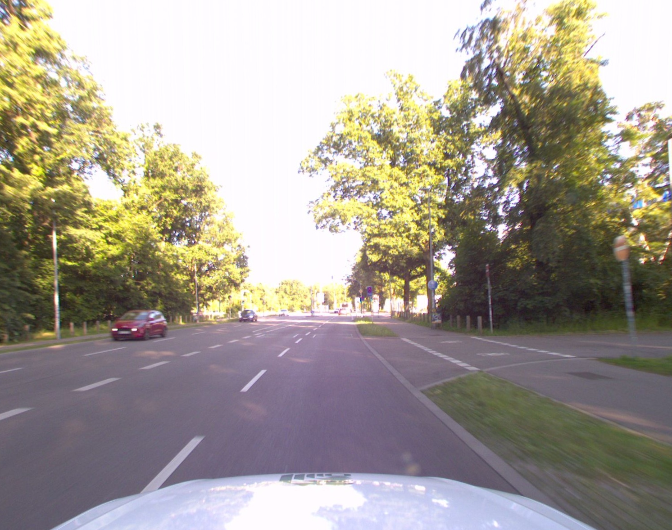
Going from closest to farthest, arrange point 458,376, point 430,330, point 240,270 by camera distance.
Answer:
1. point 458,376
2. point 430,330
3. point 240,270

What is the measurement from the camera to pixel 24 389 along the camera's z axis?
7.83 meters

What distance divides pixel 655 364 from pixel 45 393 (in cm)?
1238

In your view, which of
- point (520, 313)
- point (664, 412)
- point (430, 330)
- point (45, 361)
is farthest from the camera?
point (430, 330)

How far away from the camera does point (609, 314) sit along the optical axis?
22.0 meters

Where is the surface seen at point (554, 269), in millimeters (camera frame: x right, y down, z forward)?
(10846, 318, 22696)

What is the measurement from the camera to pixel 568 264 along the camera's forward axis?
800 inches

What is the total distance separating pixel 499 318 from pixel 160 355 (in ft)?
55.6

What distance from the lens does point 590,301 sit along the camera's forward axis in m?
24.6

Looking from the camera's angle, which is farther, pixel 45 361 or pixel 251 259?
pixel 251 259

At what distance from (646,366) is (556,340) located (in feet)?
24.7

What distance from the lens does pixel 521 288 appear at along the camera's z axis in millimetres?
21282

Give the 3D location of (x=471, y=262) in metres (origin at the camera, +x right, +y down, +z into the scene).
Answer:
(7.13, -0.03, 23.83)

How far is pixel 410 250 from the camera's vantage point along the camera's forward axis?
133 ft

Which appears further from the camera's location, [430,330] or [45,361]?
[430,330]

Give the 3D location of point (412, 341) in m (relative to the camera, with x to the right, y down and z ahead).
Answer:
(3.23, 3.32, 18.83)

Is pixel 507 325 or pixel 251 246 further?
pixel 251 246

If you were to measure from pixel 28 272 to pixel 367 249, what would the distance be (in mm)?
27919

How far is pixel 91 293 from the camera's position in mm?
32719

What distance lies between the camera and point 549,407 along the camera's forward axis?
20.0 feet

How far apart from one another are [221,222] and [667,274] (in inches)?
1789

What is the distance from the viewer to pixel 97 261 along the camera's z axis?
31.8 m

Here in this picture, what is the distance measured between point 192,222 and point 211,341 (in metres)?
41.6
